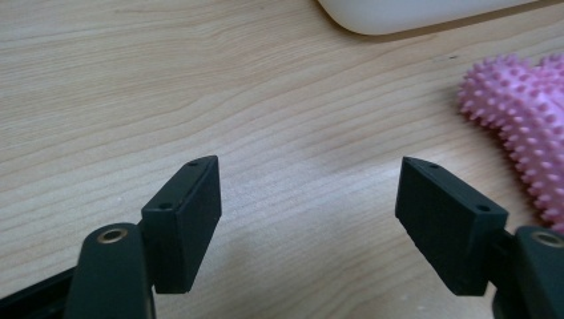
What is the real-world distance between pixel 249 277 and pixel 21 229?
0.10 metres

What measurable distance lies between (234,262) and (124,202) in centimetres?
5.7

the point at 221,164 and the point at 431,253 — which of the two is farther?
the point at 221,164

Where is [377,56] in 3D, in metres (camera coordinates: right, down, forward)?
(0.058, -0.063, 0.176)

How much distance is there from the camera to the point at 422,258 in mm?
118

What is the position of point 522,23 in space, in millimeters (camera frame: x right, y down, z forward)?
(163, -93, 195)

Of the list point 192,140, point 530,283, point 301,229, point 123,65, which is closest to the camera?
point 530,283

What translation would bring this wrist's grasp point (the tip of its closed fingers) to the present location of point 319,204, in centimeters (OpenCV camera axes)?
(0.7, 1.2, 1.6)

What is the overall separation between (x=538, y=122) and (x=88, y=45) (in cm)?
23.9

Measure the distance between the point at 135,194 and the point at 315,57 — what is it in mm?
124

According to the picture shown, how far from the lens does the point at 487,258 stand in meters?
0.07

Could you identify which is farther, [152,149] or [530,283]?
[152,149]

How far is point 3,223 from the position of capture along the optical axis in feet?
0.40

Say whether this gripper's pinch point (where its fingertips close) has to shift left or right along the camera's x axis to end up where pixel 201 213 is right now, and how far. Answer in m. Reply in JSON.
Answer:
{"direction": "left", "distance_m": 0.032}

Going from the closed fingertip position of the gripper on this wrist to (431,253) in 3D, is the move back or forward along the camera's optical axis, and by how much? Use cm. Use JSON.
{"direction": "back", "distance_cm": 3.1}

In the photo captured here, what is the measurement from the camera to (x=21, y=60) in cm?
16.8

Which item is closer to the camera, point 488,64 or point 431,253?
point 431,253

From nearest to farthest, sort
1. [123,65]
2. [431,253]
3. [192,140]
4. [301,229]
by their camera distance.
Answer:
[431,253], [301,229], [192,140], [123,65]

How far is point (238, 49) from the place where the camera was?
17.6 cm

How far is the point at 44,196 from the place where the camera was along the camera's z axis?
0.13 m

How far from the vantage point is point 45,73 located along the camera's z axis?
0.16 metres

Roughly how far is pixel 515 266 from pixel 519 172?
4.09 inches

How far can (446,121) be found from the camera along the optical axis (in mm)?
153

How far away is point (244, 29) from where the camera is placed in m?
0.18

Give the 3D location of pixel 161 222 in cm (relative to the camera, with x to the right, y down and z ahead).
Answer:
(-2.8, 1.5, 6.7)

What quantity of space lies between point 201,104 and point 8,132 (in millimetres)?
97

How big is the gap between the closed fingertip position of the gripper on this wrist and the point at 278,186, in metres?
0.02
